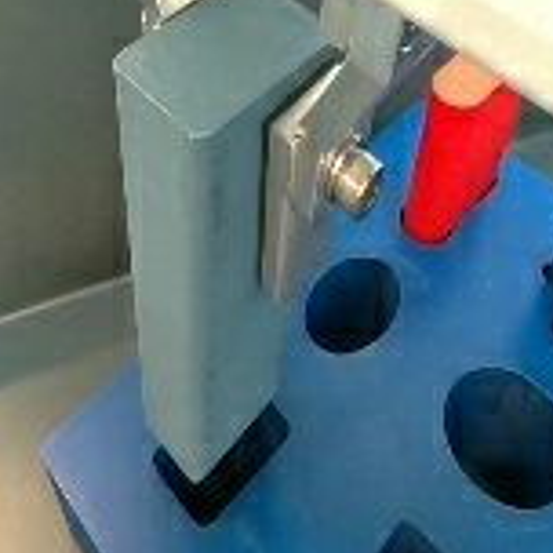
Is the surface at (474, 100) in excess of 500 millimeters from the lens? Reply YES or NO.
=> NO
From where the camera sits, does the surface at (351, 543) lie nearer than the surface at (27, 478)? Reply YES or NO.
=> YES
camera to the surface at (325, 478) distance pls
=> 190 millimeters
Estimate how far from the lens the surface at (452, 511) is.
=> 186 millimeters
Seen from the camera, which is farther off, the surface at (463, 20) or the surface at (351, 456)?
=> the surface at (351, 456)
In three-dimensional space, how far apart are the surface at (474, 100) and the surface at (463, 20)?
=> 155 millimeters
